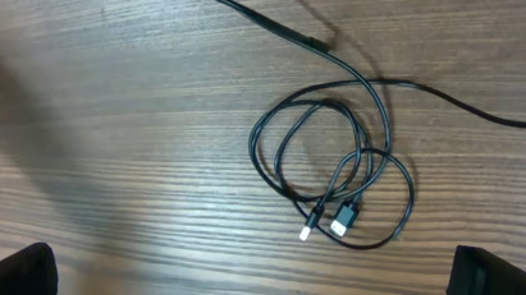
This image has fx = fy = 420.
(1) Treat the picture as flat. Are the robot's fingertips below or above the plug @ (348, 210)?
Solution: below
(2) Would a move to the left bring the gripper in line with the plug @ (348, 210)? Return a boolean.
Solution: false
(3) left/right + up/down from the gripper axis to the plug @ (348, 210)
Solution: 6.7 cm right, 13.1 cm down
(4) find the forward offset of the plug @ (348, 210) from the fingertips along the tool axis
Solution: 19.3 cm
